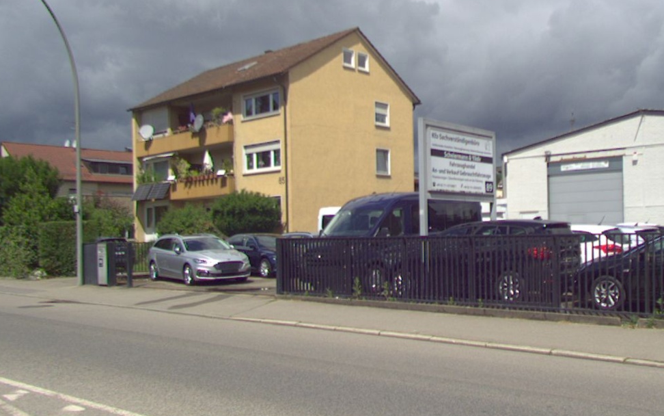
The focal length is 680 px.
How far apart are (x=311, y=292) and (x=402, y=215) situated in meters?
2.97

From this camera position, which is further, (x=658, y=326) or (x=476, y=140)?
(x=476, y=140)

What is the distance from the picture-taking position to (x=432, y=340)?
389 inches

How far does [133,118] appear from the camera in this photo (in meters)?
44.2

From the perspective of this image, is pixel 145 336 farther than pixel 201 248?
No

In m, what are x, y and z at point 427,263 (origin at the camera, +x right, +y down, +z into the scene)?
(1.93, 1.07, 13.50)

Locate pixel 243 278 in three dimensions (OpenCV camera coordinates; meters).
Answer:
(-2.58, 2.05, 20.79)

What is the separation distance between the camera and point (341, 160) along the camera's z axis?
36.6 metres

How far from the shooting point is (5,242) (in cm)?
2759

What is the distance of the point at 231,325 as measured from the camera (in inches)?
499

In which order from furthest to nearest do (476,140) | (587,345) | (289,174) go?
(289,174) > (476,140) > (587,345)

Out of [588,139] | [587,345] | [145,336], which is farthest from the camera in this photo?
[588,139]

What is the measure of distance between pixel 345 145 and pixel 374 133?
2502 millimetres

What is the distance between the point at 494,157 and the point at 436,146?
232 centimetres

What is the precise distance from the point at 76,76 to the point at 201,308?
11.0m

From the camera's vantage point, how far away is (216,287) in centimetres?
2043

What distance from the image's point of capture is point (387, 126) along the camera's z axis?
3950 centimetres

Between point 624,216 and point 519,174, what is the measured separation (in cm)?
601

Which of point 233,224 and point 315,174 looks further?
point 315,174

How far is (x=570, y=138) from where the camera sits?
3245 cm

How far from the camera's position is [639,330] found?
9.54 meters

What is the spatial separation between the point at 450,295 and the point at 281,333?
3.29m

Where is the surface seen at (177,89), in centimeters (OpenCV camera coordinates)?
(-996, -752, 4656)
